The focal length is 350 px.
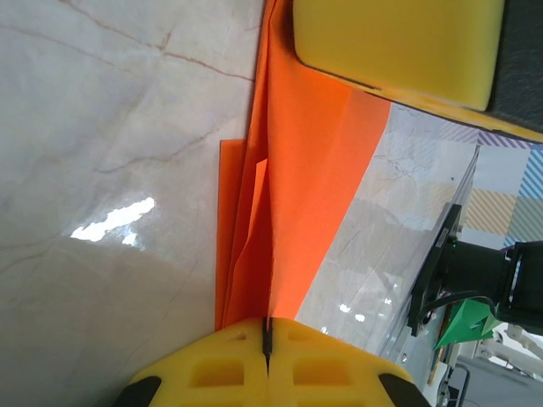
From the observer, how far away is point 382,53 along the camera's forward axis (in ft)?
0.21

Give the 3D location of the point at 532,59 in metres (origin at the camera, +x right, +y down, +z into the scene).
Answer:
(0.041, -0.023, 0.054)

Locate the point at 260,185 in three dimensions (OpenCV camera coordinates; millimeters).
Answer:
(-3, -4, 83)

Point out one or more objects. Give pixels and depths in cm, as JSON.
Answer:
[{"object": "orange paper sheet", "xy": [297, 170], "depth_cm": 9.4}]

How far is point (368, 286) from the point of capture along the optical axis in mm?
190

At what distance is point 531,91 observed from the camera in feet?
0.18

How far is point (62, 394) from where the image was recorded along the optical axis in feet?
0.17

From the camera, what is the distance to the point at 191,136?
0.207 ft

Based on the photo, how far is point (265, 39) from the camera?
2.88 inches

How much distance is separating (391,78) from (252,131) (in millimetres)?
30

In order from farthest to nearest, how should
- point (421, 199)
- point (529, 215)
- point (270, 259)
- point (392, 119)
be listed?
point (529, 215) > point (421, 199) > point (392, 119) > point (270, 259)

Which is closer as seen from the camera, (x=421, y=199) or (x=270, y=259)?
(x=270, y=259)

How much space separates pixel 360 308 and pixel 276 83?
146mm

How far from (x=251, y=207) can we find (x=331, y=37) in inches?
1.57

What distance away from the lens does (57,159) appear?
0.147ft

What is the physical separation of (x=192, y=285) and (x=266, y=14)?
0.193 ft

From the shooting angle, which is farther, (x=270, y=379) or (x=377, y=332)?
(x=377, y=332)

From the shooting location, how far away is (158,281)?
0.06 m
